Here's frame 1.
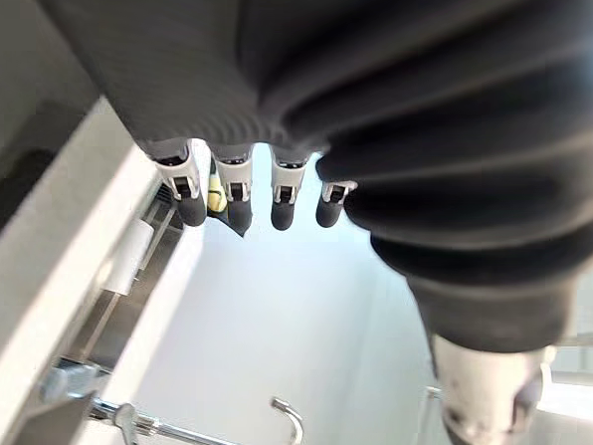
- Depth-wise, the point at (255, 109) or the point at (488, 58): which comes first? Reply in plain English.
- Looking at the point at (255, 109) and the point at (488, 58), the camera sits closer to the point at (488, 58).
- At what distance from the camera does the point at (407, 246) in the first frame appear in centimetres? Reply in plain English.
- The range from the camera to the point at (407, 246) in the first frame is 8.5 cm.
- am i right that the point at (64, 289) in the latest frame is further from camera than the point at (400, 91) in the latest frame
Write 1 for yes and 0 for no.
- 1
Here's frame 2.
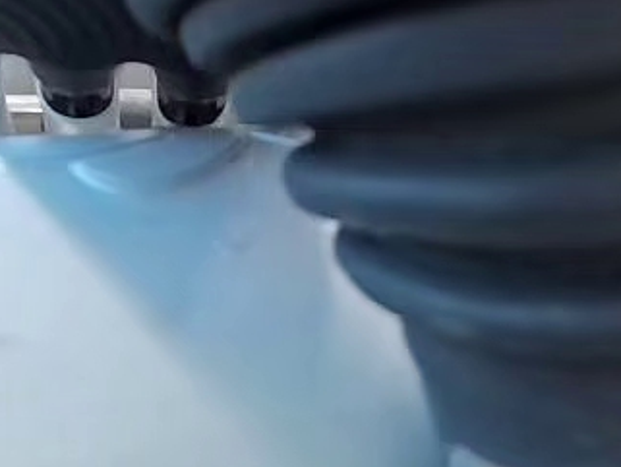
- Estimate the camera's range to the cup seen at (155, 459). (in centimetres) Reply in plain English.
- The distance from the camera to the cup seen at (155, 459) comes out to 6.7 cm.
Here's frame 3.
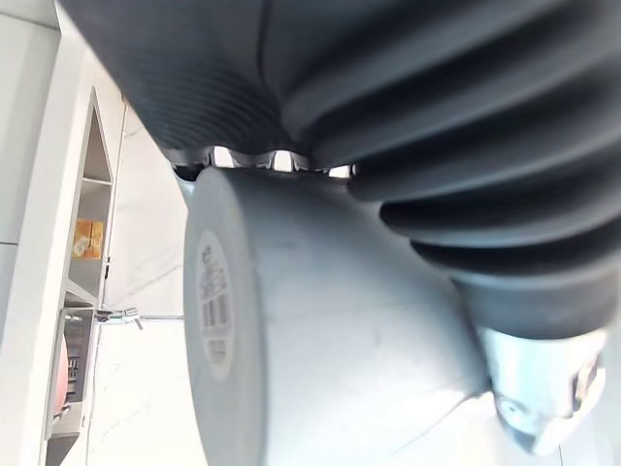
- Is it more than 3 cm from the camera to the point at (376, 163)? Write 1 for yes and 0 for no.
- 1
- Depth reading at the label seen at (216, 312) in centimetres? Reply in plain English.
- From the viewpoint of this photo, the label seen at (216, 312) is 8.4 cm away.
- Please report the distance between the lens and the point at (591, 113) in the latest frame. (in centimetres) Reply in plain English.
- Measured from the camera, the point at (591, 113) in the latest frame is 4.7 cm away.
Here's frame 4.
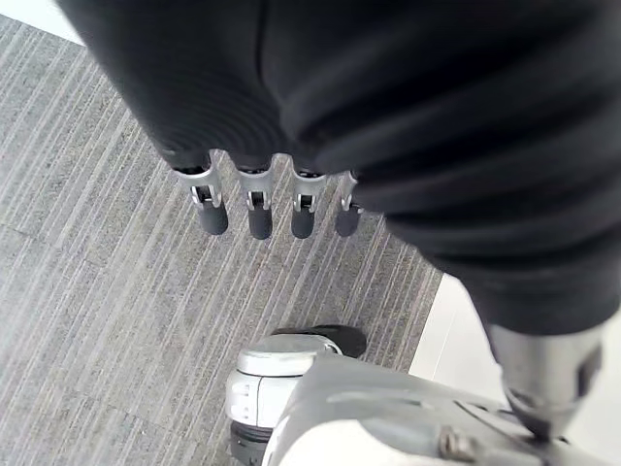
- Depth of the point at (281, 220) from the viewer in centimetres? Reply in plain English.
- The camera sees the point at (281, 220) at a depth of 55.8 cm.
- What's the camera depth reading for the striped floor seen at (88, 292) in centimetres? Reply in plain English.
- From the lens, the striped floor seen at (88, 292) is about 52.2 cm away.
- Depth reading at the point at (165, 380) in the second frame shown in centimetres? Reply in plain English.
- The z-distance from the camera to the point at (165, 380) in the second frame shown is 7.2 cm.
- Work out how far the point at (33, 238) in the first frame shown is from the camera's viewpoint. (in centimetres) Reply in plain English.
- Along the camera's viewing axis, the point at (33, 238) in the first frame shown is 18.0 cm out.
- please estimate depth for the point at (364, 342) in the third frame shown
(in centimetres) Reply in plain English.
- The point at (364, 342) in the third frame shown is at a depth of 6.6 cm.
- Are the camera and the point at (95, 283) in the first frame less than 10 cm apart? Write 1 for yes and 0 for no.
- 0
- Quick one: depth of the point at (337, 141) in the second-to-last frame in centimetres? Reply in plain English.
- In camera coordinates, the point at (337, 141) in the second-to-last frame has a depth of 6.3 cm.
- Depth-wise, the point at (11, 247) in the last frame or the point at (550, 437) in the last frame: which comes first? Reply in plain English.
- Between the point at (11, 247) in the last frame and the point at (550, 437) in the last frame, the one that comes first in depth is the point at (550, 437) in the last frame.
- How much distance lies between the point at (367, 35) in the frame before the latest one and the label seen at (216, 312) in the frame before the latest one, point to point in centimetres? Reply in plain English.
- Measured point to point, the point at (367, 35) in the frame before the latest one and the label seen at (216, 312) in the frame before the latest one are 7.4 cm apart.
